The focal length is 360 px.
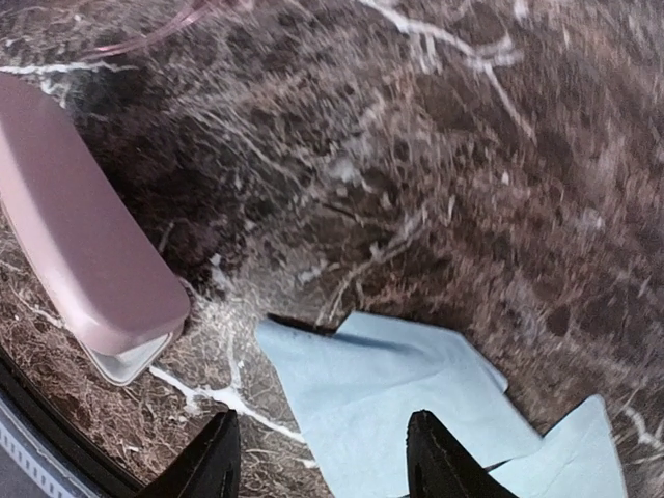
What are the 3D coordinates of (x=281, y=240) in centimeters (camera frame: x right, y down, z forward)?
(-1.9, -0.5, 16.7)

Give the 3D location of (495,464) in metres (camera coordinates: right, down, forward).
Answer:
(0.099, 0.122, 0.161)

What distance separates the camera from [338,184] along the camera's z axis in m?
0.162

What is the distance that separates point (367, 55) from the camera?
0.156 meters

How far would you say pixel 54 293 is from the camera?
91 mm

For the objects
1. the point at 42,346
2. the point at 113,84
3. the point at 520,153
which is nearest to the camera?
the point at 520,153

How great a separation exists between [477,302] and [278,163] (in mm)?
116

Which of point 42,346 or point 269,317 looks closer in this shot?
point 269,317

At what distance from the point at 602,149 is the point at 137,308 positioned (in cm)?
22.8

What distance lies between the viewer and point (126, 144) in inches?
6.87

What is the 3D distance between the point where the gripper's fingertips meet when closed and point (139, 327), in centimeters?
6.8

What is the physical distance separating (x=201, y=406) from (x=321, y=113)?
0.168 metres

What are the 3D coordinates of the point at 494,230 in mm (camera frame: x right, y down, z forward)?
(81, -9, 155)

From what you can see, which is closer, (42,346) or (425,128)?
(425,128)

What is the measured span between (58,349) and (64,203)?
146mm

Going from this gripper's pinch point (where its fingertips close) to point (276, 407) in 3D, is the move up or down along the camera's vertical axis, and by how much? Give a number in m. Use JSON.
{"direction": "down", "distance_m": 0.031}

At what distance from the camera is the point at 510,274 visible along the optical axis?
155 millimetres

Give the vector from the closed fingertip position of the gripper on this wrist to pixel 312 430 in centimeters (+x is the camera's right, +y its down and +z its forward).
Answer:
(-0.5, 4.3, 7.8)

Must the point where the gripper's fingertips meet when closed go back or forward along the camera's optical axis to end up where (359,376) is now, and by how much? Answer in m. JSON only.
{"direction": "forward", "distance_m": 0.071}

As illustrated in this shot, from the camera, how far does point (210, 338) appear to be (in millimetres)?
176

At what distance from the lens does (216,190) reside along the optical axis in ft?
0.557

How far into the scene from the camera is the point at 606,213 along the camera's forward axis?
14.6 cm

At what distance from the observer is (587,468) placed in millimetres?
154

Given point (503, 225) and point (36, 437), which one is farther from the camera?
point (36, 437)

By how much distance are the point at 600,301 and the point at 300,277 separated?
0.161 meters

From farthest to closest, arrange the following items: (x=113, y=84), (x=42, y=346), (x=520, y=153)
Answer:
(x=42, y=346) > (x=113, y=84) > (x=520, y=153)

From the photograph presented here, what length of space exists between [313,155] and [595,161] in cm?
14.8
